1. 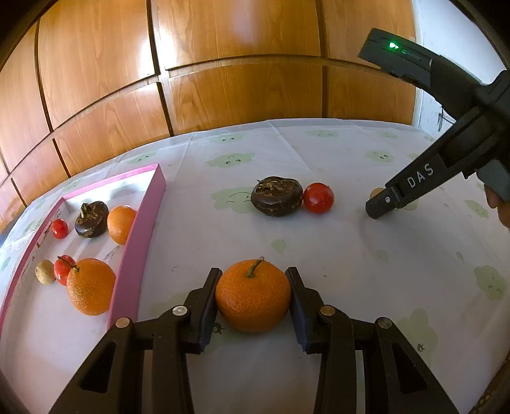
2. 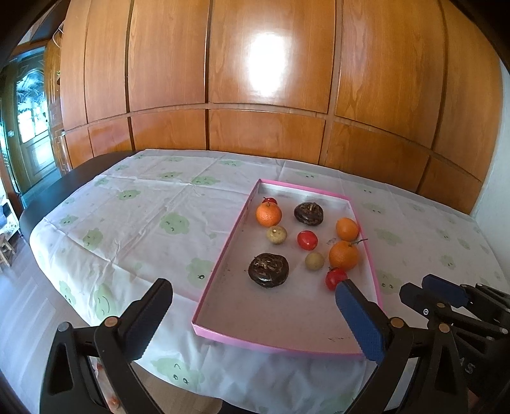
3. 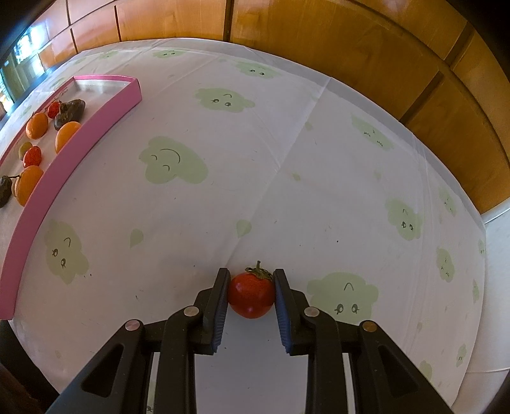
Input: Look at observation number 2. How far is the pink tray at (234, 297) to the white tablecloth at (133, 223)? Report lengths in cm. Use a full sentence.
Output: Taking depth into account, the pink tray at (234, 297) and the white tablecloth at (133, 223) are 23.0 cm apart.
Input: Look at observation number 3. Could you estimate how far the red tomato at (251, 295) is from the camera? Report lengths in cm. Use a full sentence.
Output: The camera is separated from the red tomato at (251, 295) by 10.4 cm.
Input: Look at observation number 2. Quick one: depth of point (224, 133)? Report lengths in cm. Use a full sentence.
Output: Along the camera's viewing axis, point (224, 133) is 58.6 cm out.
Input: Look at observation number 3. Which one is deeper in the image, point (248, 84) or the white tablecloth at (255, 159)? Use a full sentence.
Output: Ranking the white tablecloth at (255, 159) and point (248, 84) by depth, the farther comes out as point (248, 84).
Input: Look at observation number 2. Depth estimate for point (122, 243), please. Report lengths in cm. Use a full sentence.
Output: Looking through the camera, point (122, 243) is about 26.0 cm away.
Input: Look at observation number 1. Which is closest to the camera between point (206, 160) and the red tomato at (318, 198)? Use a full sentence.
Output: Comparing point (206, 160) with the red tomato at (318, 198), the nearer to the camera is the red tomato at (318, 198).
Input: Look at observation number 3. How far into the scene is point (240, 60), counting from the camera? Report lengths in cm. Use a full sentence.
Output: From where the picture was taken, point (240, 60) is about 22.3 cm away.
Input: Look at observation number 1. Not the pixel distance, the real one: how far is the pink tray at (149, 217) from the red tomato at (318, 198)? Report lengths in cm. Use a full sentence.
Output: The pink tray at (149, 217) and the red tomato at (318, 198) are 15.1 cm apart.
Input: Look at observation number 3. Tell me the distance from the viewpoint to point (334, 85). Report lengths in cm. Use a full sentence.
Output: Relative to the camera, point (334, 85) sits at a depth of 23.3 cm.
